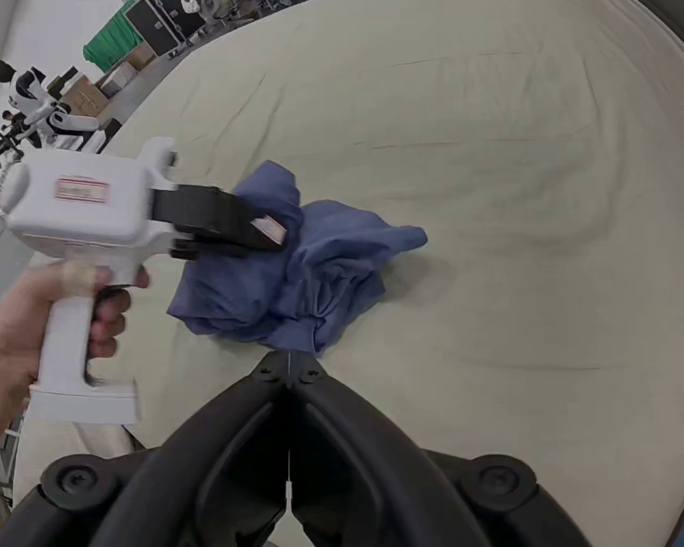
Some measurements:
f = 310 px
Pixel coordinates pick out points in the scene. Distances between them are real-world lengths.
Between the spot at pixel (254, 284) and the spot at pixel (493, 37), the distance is 23 inches.
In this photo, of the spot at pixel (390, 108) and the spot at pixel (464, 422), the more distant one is the spot at pixel (390, 108).
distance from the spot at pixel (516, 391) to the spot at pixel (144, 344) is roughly 17 inches
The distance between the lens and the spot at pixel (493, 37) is 16 inches.
